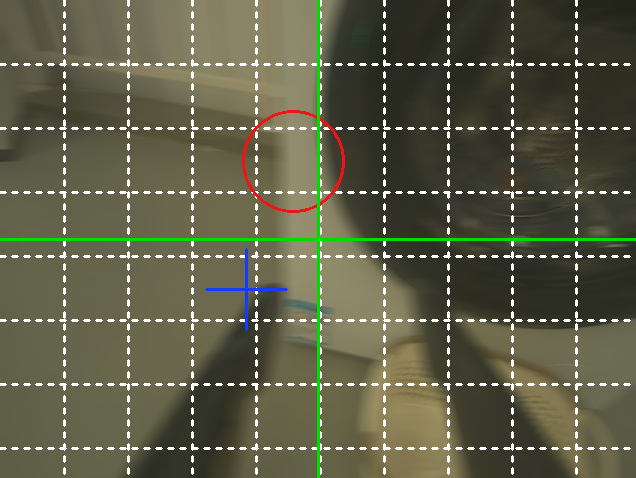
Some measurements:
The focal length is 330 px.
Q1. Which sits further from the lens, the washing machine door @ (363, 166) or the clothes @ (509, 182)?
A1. the clothes

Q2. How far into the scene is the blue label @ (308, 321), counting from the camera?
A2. 22.6 inches

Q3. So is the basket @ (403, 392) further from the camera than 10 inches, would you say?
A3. yes

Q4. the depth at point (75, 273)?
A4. 30.3 inches

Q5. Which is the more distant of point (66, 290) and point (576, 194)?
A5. point (66, 290)

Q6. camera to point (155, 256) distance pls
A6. 32.2 inches

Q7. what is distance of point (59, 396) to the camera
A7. 21.7 inches

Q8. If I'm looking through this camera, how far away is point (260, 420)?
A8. 20.6 inches

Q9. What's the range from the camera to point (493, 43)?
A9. 11.6 inches

